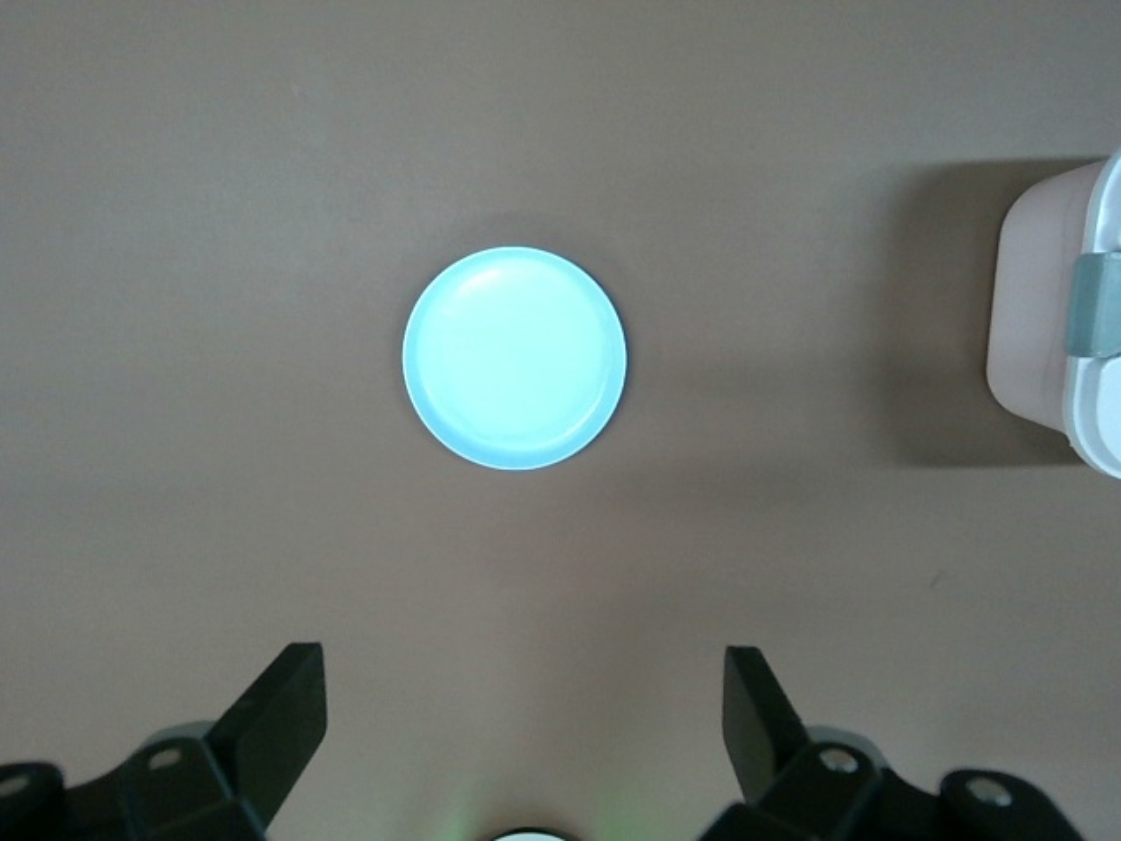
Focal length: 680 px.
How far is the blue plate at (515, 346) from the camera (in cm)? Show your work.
Physical size ≈ 18.4 cm
Edges: (514, 247), (514, 468)
Apparent size = 468 - 247 = 221 px
Depth = focal length * physical size / apparent size = 680 * 18.4 / 221 = 56.6 cm
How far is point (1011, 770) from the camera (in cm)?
66.2
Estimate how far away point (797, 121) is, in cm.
54.2
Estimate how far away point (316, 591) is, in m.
0.624
